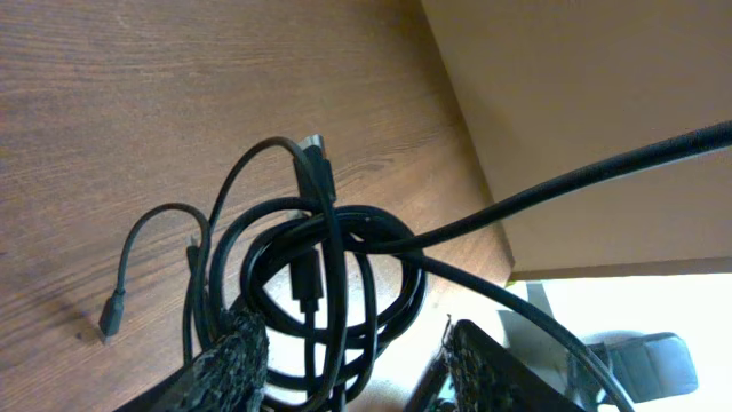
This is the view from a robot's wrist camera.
Left or right: which way must the jaws travel to line up with the plug @ (x=110, y=319)? left
How much farther forward along the tool axis is the plug @ (x=110, y=319) than the fingertips? [millimeters] 134
